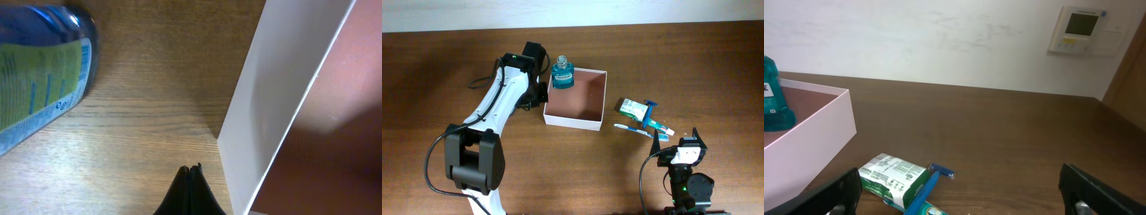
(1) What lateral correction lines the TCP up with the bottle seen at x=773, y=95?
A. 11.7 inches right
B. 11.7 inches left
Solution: B
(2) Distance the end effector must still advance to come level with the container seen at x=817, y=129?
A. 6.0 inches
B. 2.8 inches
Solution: A
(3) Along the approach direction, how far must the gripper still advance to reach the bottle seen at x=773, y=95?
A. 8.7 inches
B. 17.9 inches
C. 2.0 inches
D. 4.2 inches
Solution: A
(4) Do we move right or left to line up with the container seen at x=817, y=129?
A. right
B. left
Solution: B
